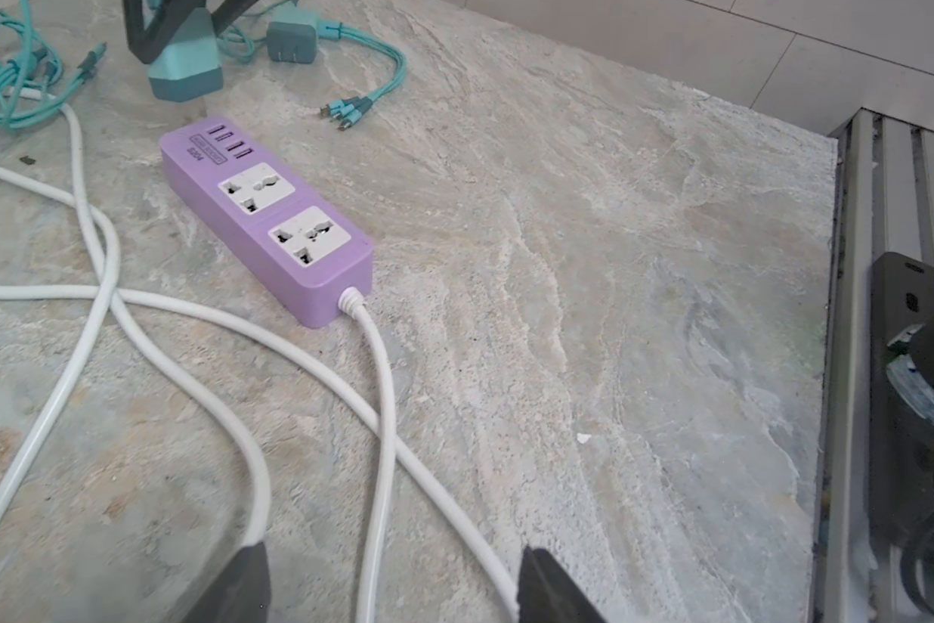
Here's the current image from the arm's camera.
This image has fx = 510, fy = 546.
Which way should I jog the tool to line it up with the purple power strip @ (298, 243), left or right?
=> left
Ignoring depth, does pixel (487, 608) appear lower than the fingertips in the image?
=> yes
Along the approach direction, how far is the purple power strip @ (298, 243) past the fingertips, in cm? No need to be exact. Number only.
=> 19
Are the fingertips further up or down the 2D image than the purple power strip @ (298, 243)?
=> down
